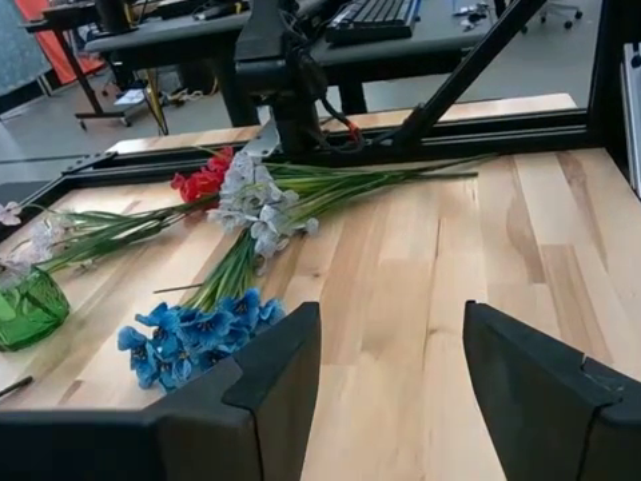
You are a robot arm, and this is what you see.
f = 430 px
In the direction the gripper is pointing, how far off is the green vase? Answer in metres.
=> About 0.224 metres, forward only.
Is the gripper currently to the right of the green vase, so that it must move left?
=> Yes
how far to the blue sprig from the fingertips
Answer in metres.
=> The fingertips are 0.215 metres from the blue sprig.
